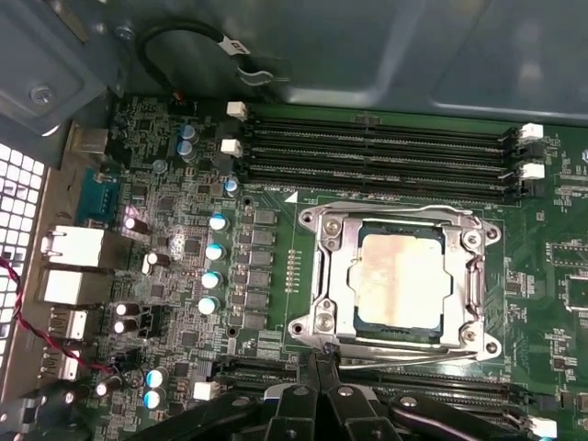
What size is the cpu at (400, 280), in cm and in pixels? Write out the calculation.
Actual size ~ 4.9 cm
Edges: (348, 275), (450, 286)
Apparent size = sqrt((450 - 348)**2 + (286 - 275)**2) = 103 px
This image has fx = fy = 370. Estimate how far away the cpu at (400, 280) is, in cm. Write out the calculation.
Depth = focal length * actual size / apparent size = 370 * 4.9 / 103 = 17.6 cm
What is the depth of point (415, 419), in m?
0.099
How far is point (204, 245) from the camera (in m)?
0.189
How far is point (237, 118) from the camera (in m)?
0.191
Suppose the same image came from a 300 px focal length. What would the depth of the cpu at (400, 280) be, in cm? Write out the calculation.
Depth = focal length * actual size / apparent size = 300 * 4.9 / 103 = 14.3 cm
